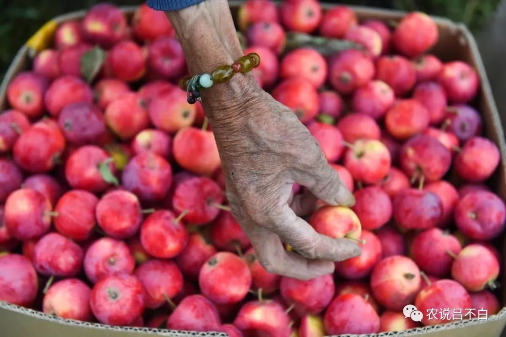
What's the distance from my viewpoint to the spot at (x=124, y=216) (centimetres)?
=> 67.9 centimetres
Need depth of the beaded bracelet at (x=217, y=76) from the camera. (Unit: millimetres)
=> 538 millimetres
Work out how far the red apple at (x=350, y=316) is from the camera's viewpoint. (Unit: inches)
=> 24.9 inches
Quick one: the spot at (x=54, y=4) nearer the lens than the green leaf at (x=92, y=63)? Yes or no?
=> no
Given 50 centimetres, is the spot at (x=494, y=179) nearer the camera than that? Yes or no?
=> no
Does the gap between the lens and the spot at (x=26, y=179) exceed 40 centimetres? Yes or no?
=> yes
